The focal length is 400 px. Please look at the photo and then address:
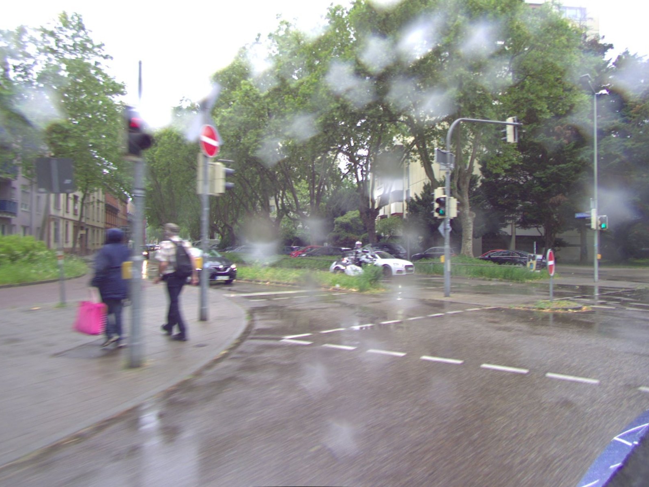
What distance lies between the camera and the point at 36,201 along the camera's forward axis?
35.4m

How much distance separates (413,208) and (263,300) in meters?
31.4

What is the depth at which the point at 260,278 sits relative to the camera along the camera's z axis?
16.3 m

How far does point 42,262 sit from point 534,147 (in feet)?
109

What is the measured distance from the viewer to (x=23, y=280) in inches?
555

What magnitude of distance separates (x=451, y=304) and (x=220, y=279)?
832cm

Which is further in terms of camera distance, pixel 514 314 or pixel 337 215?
pixel 337 215

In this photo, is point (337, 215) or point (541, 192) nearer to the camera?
point (541, 192)

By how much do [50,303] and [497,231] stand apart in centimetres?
3901

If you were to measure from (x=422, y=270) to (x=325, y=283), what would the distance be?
10.4 m

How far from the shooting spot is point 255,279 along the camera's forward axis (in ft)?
53.3

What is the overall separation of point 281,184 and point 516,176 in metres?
22.2

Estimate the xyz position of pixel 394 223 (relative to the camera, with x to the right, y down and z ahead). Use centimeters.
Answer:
(804, -228, 4729)

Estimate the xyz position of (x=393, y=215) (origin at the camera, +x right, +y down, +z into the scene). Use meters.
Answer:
(8.15, -3.20, 48.04)

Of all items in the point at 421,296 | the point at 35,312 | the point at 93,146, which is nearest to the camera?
the point at 35,312

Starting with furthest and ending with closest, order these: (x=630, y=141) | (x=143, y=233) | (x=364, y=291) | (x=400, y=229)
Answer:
(x=400, y=229), (x=630, y=141), (x=364, y=291), (x=143, y=233)

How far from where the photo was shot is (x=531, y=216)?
109 feet

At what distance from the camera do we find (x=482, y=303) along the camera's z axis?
10.2 m

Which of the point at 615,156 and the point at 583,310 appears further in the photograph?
the point at 615,156

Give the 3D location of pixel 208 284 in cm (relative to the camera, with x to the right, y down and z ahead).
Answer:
(-416, 142, 1419)

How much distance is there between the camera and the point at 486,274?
20392 mm

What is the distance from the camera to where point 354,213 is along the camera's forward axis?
63.6 metres

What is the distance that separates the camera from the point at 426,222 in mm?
37828
